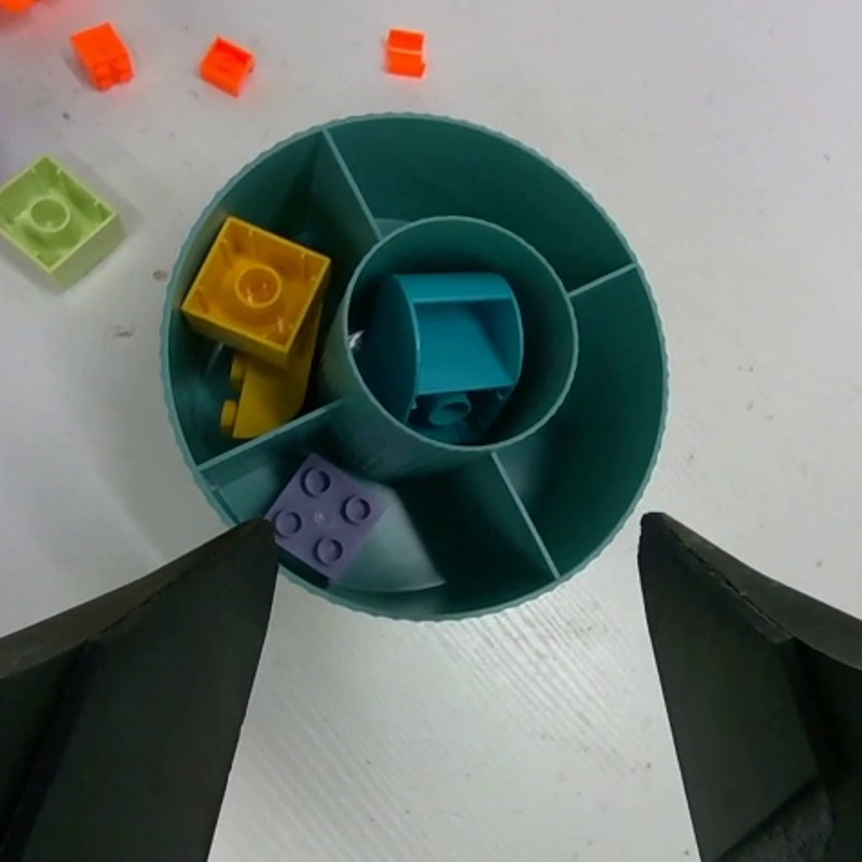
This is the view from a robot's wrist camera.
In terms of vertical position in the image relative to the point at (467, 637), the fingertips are further up.
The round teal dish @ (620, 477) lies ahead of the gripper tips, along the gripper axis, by 5.6 centimetres.
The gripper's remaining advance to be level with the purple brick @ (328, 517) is 5.0 centimetres.
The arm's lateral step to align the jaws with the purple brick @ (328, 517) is 4.5 centimetres left.
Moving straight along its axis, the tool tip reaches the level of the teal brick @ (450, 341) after 6.4 centimetres.
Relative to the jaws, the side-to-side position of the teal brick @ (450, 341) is 0.3 centimetres left.
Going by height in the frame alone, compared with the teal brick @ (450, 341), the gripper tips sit lower.
